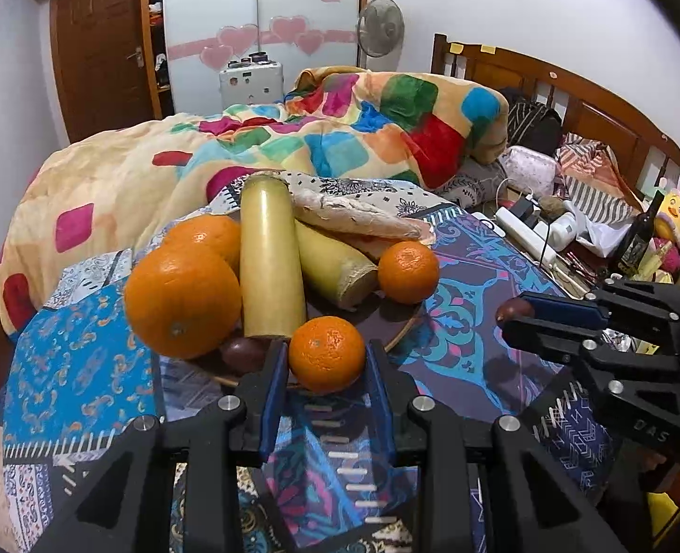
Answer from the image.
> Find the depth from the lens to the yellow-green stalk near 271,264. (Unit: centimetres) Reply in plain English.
The z-distance from the camera to the yellow-green stalk near 271,264 is 15.5 cm.
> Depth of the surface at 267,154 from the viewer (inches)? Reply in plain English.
The depth of the surface at 267,154 is 18.9 in.
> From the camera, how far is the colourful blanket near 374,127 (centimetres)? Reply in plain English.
In camera coordinates, the colourful blanket near 374,127 has a depth of 59.6 cm.
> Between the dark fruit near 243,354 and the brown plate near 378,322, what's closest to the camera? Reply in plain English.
In the depth comparison of the dark fruit near 243,354 and the brown plate near 378,322, the closer one is the dark fruit.
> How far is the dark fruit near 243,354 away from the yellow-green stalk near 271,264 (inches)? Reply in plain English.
Between the dark fruit near 243,354 and the yellow-green stalk near 271,264, the distance is 2.0 in.
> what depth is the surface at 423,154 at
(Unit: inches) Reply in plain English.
The camera sees the surface at 423,154 at a depth of 21.3 in.
